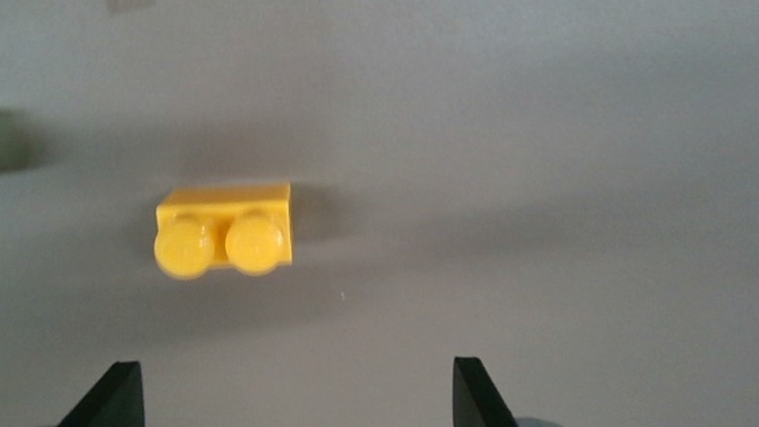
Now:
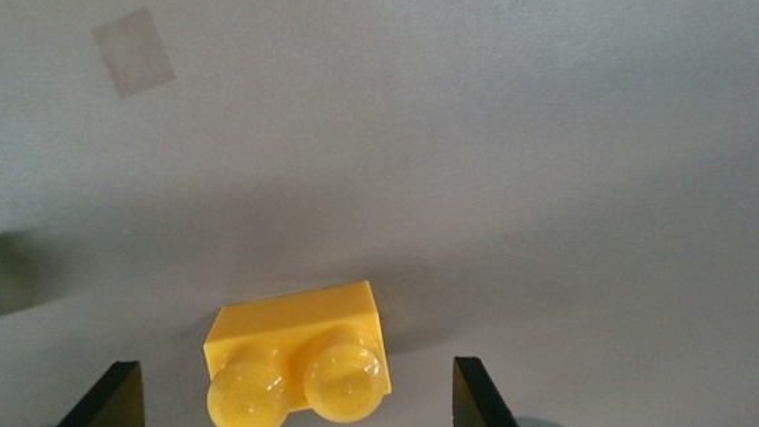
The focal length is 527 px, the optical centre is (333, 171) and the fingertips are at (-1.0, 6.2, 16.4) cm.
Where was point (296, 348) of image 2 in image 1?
[225, 219]
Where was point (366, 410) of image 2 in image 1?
[267, 266]
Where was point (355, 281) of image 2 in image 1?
[280, 182]
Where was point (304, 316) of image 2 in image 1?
[234, 198]
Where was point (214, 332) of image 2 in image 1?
[166, 201]
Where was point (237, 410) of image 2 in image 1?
[175, 252]
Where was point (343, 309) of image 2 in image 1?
[264, 197]
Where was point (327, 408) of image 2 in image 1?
[239, 259]
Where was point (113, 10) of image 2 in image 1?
out of view
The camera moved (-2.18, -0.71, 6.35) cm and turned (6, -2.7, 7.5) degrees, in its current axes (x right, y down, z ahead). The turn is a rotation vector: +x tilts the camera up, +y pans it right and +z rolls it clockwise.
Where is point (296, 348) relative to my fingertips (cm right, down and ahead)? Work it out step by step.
Same point in image 1: (225, 219)
Lens distortion: small
With the camera's turn undone = (225, 219) rotated by (-6, 2.7, -7.5) degrees = (260, 287)
Parallax in y = 287 - 348 = -61 px
Pixels from centre = 287 - 171 = 116 px
Depth = (focal length * move down - pixels from centre * move ahead) / parallax = (527 * (-0.71) - 116 * 6.35) / (-61) = (-374.17 - 736.6) / (-61) = -1110.77 / (-61) = 18.2 cm
Right of the camera = (x - centre x) * depth / focal length = (296 - 333) * 18.2 / 527 = -1.3 cm
Down from the camera = (y - centre y) * depth / focal length = (348 - 171) * 18.2 / 527 = 6.1 cm
Offset = (right, down, depth) - fingertips = (-1.3, 6.1, 18.2) - (-1.0, 6.2, 16.4) = (-0.3, -0.1, 1.8) cm
Between the fingers? no
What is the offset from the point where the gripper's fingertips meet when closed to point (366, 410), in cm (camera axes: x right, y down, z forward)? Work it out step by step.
Same point in image 1: (267, 266)
Lens distortion: small
With the camera's turn undone = (267, 266) rotated by (-6, 2.7, -7.5) degrees = (308, 330)
Parallax in y = 330 - 410 = -80 px
Pixels from centre = 330 - 171 = 159 px
Depth = (focal length * move down - pixels from centre * move ahead) / parallax = (527 * (-0.71) - 159 * 6.35) / (-80) = (-374.17 - 1009.65) / (-80) = -1383.82 / (-80) = 17.3 cm
Right of the camera = (x - centre x) * depth / focal length = (366 - 333) * 17.3 / 527 = 1.1 cm
Down from the camera = (y - centre y) * depth / focal length = (410 - 171) * 17.3 / 527 = 7.8 cm
Offset = (right, down, depth) - fingertips = (1.1, 7.8, 17.3) - (-1.0, 6.2, 16.4) = (2.1, 1.6, 0.9) cm
Between the fingers? maybe
